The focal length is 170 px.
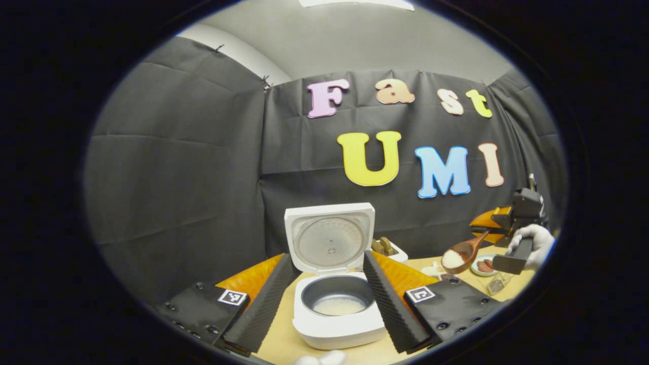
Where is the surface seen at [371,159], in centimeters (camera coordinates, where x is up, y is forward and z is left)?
(15.7, 88.0, -25.9)

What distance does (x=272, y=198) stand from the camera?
0.999 m

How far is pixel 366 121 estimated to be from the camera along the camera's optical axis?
887 mm

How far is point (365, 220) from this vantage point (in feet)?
1.505

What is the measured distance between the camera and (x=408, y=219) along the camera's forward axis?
82.4 cm

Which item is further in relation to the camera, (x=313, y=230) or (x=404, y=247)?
(x=404, y=247)

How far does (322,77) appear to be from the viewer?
98.4cm

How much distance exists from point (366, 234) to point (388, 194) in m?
0.456

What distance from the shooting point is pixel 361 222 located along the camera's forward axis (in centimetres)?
46.0

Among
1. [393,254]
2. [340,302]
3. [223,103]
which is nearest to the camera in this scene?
[340,302]

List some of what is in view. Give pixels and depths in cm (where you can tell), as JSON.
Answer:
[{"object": "dark inner pot", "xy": [337, 301], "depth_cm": 44.2}, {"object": "white rice cooker", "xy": [337, 324]}, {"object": "wooden spoon", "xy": [459, 256]}]

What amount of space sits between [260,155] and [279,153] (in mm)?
150

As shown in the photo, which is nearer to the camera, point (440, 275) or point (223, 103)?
point (440, 275)

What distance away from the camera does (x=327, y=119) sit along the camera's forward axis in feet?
3.116

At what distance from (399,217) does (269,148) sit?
0.950 m

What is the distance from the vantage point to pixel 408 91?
2.625 ft

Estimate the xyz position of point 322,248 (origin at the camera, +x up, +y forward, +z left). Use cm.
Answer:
(-22.9, 47.4, 0.9)

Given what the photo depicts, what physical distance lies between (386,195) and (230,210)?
0.861 meters
